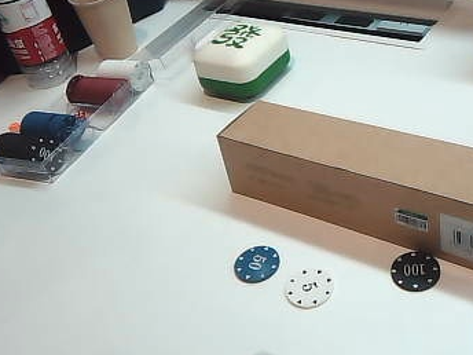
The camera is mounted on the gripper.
Question: Measure the straight-line distance from the long brown cardboard box seen at <391, 189> to the blue chip seen at <259, 264>.
1: 2.4 inches
2: 1.1 inches
3: 5.1 inches
Answer: 3

Question: How far is the long brown cardboard box seen at <391, 189> from where the picture was taken?
1: 19.1 inches
2: 9.1 inches
Answer: 1

Question: Quick check: width of the small flat black poker chip seen at <415, 271>?
1: 1.5 inches
2: 0.9 inches
3: 0.5 inches
4: 2.6 inches
Answer: 1

Question: How wide is the blue chip seen at <259, 264>, so I know how far to open the claw?
1: 1.5 inches
2: 0.8 inches
Answer: 1

